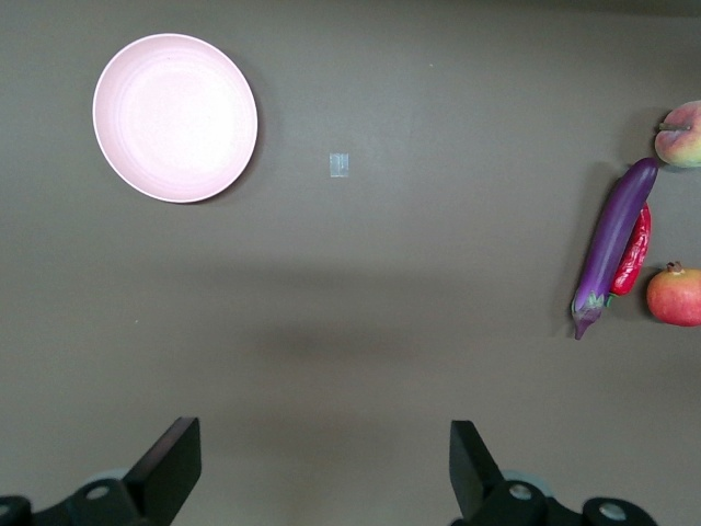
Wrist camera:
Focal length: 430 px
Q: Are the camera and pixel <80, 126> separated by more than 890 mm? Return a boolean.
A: false
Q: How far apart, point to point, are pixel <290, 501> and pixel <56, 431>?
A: 356 mm
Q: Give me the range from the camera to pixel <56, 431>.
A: 608 mm
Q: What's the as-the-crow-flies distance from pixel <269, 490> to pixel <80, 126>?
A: 570 mm
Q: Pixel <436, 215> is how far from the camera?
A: 572 mm
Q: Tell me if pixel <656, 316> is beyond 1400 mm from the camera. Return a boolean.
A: false
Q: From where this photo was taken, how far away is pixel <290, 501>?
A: 641 mm
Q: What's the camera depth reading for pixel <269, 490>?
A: 636 mm
